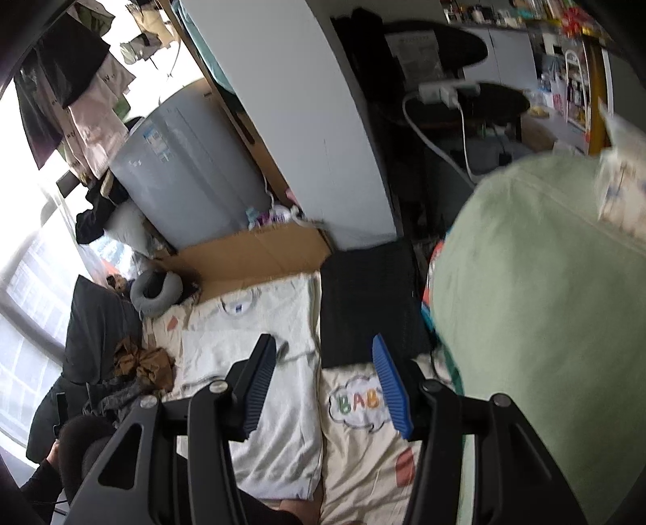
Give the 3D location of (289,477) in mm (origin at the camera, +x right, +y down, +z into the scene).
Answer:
(-83, 495, 441)

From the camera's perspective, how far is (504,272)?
163 millimetres

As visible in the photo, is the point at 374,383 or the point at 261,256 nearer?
the point at 374,383

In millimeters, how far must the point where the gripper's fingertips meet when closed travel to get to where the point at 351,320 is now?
513

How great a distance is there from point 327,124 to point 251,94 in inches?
7.60

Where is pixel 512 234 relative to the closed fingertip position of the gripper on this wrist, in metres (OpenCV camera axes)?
(0.158, -0.069, 0.033)

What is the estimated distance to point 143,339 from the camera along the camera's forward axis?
970mm

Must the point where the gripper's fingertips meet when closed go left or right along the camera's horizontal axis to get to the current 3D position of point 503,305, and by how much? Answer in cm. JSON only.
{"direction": "right", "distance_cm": 14.3}

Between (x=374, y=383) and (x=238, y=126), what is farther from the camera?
(x=238, y=126)

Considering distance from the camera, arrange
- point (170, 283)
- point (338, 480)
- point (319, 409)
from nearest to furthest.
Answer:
point (338, 480)
point (319, 409)
point (170, 283)

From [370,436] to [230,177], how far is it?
3.201 feet

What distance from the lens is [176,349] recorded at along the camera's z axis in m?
0.902

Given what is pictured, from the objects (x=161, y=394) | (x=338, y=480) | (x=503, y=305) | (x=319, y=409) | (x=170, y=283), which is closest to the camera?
(x=503, y=305)

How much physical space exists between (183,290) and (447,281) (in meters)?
1.197

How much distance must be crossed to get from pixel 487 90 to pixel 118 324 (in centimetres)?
171.4

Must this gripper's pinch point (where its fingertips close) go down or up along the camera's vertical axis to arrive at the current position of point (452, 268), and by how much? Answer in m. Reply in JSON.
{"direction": "up", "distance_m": 0.041}

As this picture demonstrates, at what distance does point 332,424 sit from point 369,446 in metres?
0.110

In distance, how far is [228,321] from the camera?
89.1cm

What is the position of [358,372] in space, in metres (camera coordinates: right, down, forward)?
(0.087, 0.252, 0.588)

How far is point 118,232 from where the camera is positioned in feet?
2.835

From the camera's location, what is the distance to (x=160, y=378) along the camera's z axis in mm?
788

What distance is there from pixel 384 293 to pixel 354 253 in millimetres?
172

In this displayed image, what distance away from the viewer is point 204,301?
1.085 metres

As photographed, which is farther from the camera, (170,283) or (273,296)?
(170,283)

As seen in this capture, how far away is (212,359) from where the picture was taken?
0.785 m

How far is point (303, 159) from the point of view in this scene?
1.874 ft

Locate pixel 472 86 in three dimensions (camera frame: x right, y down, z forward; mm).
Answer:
(407, -512, 441)
